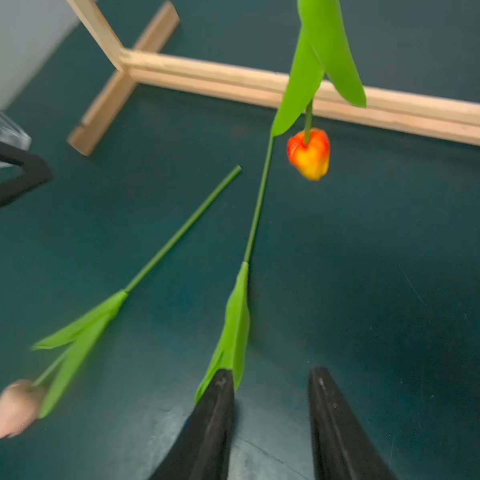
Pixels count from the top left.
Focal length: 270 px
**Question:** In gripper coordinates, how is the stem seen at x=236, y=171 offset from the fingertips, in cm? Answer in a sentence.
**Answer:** Move 3.6 cm to the left, 0.4 cm up and 27.3 cm forward.

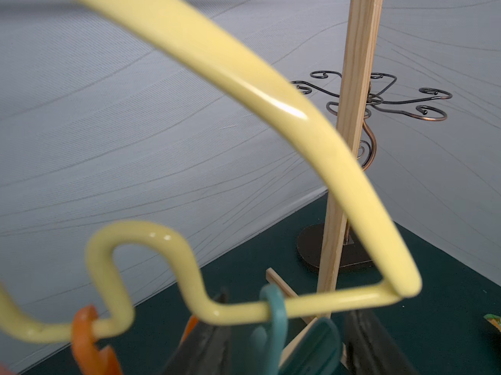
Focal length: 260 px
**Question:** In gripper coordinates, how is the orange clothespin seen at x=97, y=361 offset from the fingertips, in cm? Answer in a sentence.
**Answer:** Move 6.0 cm to the left, 0.0 cm down and 1.6 cm back.

